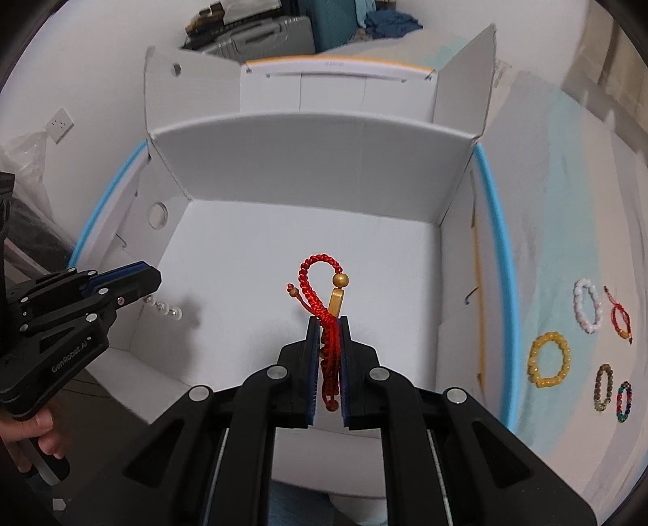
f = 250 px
Input: Determine whether pixel (398, 72) or pixel (160, 200) is closer to the camera. Format: JSON
Output: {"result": "pixel (160, 200)"}
Input: Can you tell me whether pixel (303, 382) or pixel (344, 312) is closer to the camera? Format: JSON
Output: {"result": "pixel (303, 382)"}
Input: Seen from the camera, which is farther off, pixel (494, 382) or pixel (244, 104)? Format: JSON
Output: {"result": "pixel (244, 104)"}
Input: Could you estimate how far pixel (210, 224) is from the camera in centimeters? Format: JSON
Output: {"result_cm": 28.0}
Input: How much is the distance from pixel (398, 72) to pixel (244, 104) in centimeters? Format: JSON
Output: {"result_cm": 27.4}
